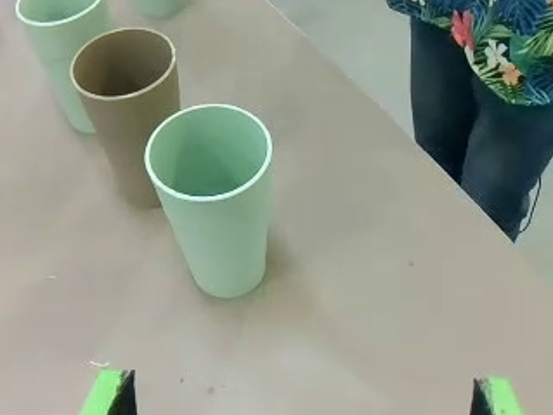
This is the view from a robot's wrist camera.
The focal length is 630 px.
distance camera the brown cup at (x=125, y=106)
Use meters. No need to be exact. Leave out the unit.
0.46
Check: the surface at (x=375, y=235) nearer than 0.4 meters to camera? Write 1 for yes and 0 for no.
0
How far away does the surface at (x=539, y=23) sit from the point where this was shot? Use meters. No need to be exact. Leave out the unit.
0.67
What depth would a depth sensor at the camera report for the surface at (x=403, y=158)? Use meters. No need to be exact. Leave out the unit.
0.63
Compare the depth of the surface at (x=292, y=198) and the surface at (x=101, y=77). Which is farther?
surface at (x=292, y=198)
